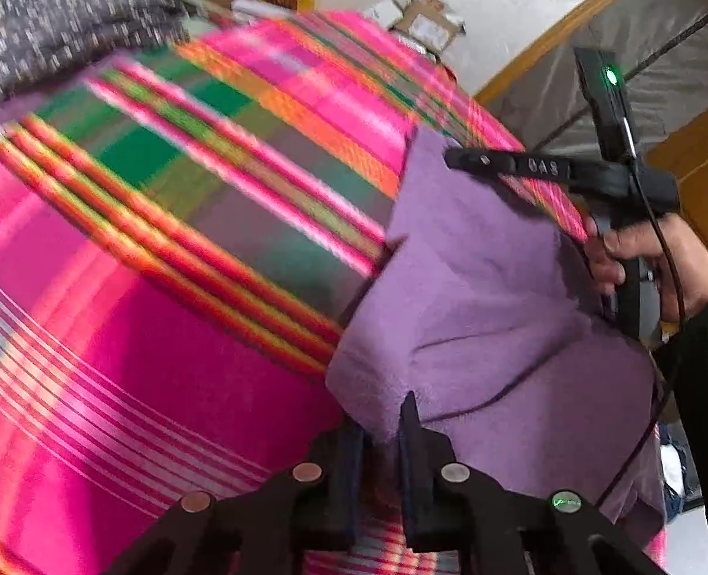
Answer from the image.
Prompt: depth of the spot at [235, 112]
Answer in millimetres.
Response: It's 189 millimetres away.

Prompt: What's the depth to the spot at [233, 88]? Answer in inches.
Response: The depth is 7.9 inches.

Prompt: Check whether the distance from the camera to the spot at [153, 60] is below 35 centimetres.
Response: Yes.

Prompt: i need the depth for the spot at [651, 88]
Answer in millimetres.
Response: The spot at [651, 88] sits about 1071 millimetres away.

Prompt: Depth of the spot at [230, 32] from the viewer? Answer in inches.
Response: It's 9.3 inches away.

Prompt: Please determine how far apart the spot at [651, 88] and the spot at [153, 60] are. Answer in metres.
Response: Around 1.934 metres.

